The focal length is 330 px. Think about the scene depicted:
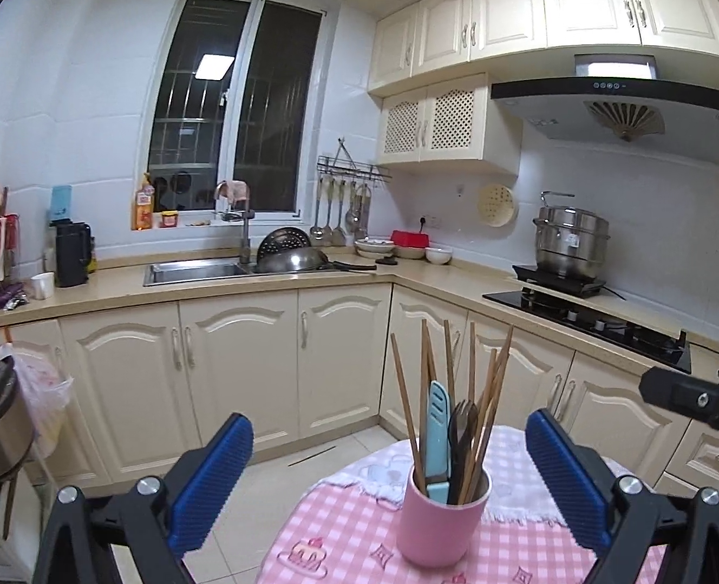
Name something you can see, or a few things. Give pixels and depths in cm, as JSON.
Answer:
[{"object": "dark fork", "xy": [462, 429], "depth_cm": 29.9}, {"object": "pink cup", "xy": [442, 516], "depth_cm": 23.4}, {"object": "light-blue utensil", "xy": [436, 435], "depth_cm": 29.9}]

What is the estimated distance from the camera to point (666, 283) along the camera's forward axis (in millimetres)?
904

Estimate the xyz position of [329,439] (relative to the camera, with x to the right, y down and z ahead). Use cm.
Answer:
(-14.8, 68.4, 145.1)

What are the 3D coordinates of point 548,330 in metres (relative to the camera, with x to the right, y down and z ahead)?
(0.544, 0.105, 0.847)

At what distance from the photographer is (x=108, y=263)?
1.203 metres

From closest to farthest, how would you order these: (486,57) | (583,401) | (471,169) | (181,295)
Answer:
(583,401) → (181,295) → (486,57) → (471,169)

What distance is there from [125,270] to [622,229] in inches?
82.28

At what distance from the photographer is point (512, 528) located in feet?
0.981

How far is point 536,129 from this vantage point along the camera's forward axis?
1.336 meters

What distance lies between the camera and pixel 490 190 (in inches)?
61.95

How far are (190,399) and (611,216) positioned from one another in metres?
1.804

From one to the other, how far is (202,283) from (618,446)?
4.474 ft

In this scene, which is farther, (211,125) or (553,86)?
(211,125)

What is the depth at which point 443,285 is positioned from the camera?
4.201 ft

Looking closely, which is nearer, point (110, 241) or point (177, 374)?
point (177, 374)

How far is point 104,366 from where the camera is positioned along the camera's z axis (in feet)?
2.694

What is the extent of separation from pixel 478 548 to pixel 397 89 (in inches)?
76.89

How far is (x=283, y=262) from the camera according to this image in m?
1.313
